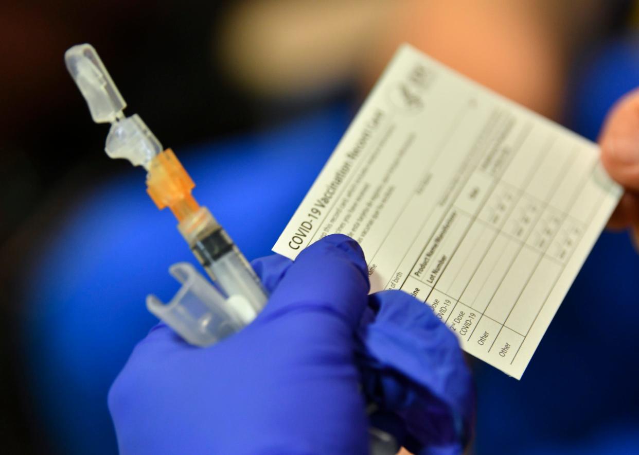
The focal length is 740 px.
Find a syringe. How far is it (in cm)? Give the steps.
Location: (162, 178)
Edge pixels: (68, 50), (260, 309)
Span in pixels = √((260 − 68)² + (309 − 50)²) = 322 px
Real span ≈ 8.6 cm
Distance from the camera = focal length × real span ÷ span in pixels = 740 × 8.6 ÷ 322 = 19.8 cm
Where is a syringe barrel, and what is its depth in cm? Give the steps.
Location: (222, 258)
Edge pixels: (189, 217), (262, 307)
Span in pixels = √((262 − 189)² + (307 − 217)²) = 116 px
Real span ≈ 3.2 cm
Distance from the camera = focal length × real span ÷ span in pixels = 740 × 3.2 ÷ 116 = 20.4 cm
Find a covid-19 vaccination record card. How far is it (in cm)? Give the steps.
Location: (462, 206)
Edge pixels: (350, 126), (570, 285)
Span in pixels = √((570 − 350)² + (285 − 126)²) = 271 px
Real span ≈ 8.8 cm
Distance from the camera = focal length × real span ÷ span in pixels = 740 × 8.8 ÷ 271 = 24.0 cm
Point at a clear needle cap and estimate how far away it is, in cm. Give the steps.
Location: (94, 84)
Edge pixels: (73, 46), (115, 121)
Span in pixels = √((115 − 73)² + (121 − 46)²) = 86 px
Real span ≈ 2.3 cm
Distance from the camera = focal length × real span ÷ span in pixels = 740 × 2.3 ÷ 86 = 19.8 cm
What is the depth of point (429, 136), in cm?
24.8
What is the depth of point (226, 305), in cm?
19.8
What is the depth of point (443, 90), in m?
0.26
